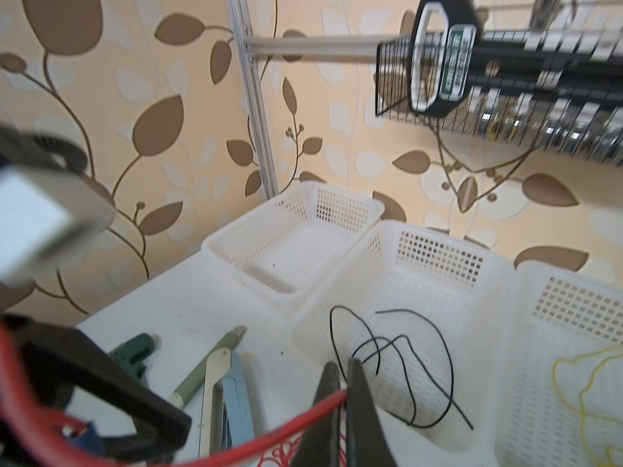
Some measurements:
What is the depth value of point <573, 229>? Answer: 40.0 centimetres
How far away from the viewer does point <285, 266> sit? Answer: 62.8 centimetres
What's the camera-distance offset of point <228, 31> beyond point <106, 92>? Answer: 12.2 centimetres
I want the one farther from the camera, point <476, 436> or point <380, 206>. Answer: Point <380, 206>
At what distance from the camera does point <613, 446> appear? Answer: 29.3 centimetres
Length of the straight line joining point <476, 436> and point <228, 31>? Answer: 86.6 centimetres
